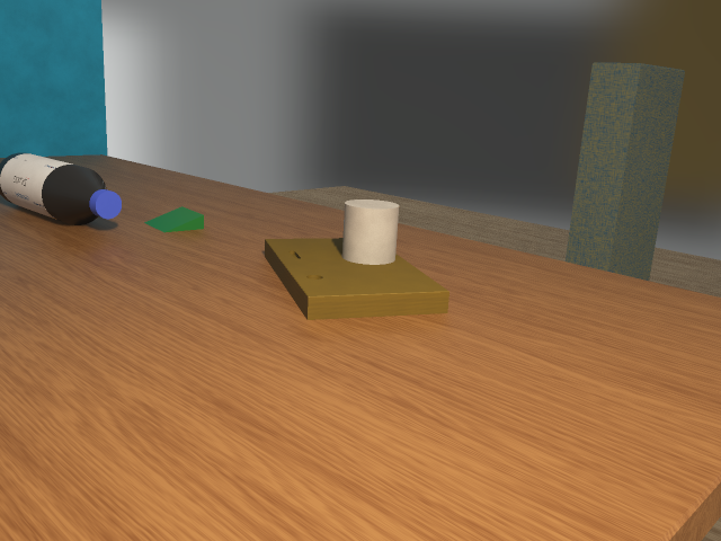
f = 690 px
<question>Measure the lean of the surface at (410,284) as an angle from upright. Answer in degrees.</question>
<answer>90 degrees</answer>
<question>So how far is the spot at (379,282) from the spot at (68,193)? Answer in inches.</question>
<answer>15.3 inches</answer>
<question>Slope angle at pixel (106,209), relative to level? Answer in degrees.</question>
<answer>90 degrees</answer>
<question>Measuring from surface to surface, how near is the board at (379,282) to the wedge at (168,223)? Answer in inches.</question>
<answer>5.6 inches</answer>
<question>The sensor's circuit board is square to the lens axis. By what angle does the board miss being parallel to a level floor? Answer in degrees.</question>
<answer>75 degrees</answer>
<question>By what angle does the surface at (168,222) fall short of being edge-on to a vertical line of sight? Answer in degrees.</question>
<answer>71 degrees</answer>
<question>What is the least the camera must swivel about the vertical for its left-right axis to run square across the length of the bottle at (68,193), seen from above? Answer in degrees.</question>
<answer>49 degrees</answer>
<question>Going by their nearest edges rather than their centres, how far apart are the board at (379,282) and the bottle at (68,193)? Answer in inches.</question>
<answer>7.0 inches</answer>
